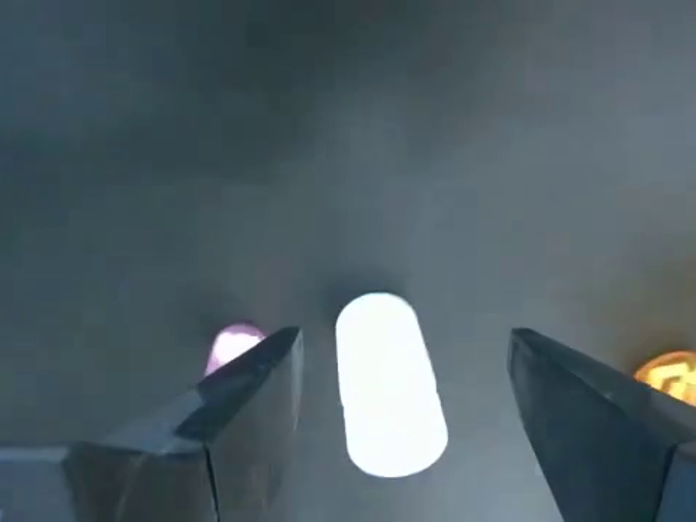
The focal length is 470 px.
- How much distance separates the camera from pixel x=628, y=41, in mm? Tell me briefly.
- Along the camera's viewing axis, pixel x=628, y=41 is 161 millimetres out.
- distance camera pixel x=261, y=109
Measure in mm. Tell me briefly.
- Relative to the camera, pixel x=261, y=109 sits at a depth of 161 millimetres.
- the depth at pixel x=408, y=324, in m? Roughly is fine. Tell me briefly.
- From where the picture was taken, pixel x=408, y=324 is about 0.19 metres away.
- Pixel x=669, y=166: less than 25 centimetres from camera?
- yes
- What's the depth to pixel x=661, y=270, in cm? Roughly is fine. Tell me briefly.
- In camera coordinates, pixel x=661, y=270 has a depth of 22 centimetres.
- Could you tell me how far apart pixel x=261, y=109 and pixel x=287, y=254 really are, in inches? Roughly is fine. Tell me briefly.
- The distance separating pixel x=261, y=109 and pixel x=287, y=254 is roughly 2 inches.
